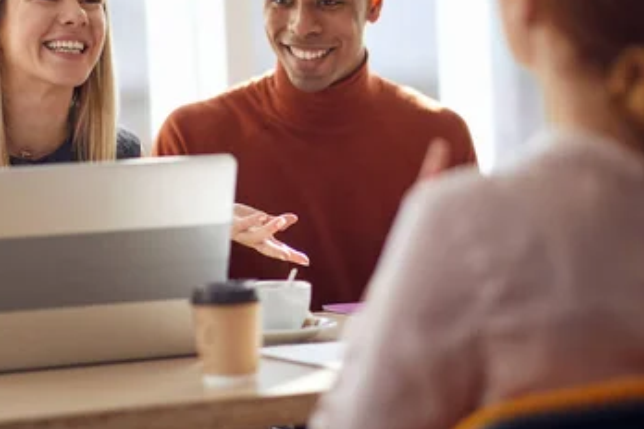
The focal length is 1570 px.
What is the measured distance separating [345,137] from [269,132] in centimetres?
15

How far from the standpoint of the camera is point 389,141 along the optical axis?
314 centimetres

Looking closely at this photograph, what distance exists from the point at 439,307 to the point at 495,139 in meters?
3.81

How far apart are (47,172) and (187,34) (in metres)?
2.85

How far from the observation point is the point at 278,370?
1782mm

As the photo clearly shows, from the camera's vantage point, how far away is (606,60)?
126cm

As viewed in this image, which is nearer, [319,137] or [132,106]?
[319,137]

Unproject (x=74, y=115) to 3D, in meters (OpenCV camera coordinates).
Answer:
(-0.44, -0.18, 2.76)

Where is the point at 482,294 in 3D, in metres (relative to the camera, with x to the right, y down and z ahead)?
(0.12, 0.06, 1.18)

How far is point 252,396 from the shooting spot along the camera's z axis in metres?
1.60

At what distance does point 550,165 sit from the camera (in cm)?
120

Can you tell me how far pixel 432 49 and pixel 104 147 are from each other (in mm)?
2370

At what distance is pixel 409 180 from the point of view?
3119mm

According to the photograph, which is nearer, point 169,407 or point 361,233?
point 169,407

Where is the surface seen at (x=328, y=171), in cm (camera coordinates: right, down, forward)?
(1, -9, 307)

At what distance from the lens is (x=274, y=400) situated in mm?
1613

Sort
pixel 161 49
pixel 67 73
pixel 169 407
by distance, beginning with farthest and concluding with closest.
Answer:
pixel 161 49
pixel 67 73
pixel 169 407

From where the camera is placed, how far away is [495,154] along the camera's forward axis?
4.93 m

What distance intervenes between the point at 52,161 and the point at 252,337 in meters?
1.03

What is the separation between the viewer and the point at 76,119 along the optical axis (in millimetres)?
2747

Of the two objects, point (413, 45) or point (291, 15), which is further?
point (413, 45)

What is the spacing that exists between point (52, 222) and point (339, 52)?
58.7 inches

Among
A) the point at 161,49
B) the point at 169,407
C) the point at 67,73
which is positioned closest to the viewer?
the point at 169,407
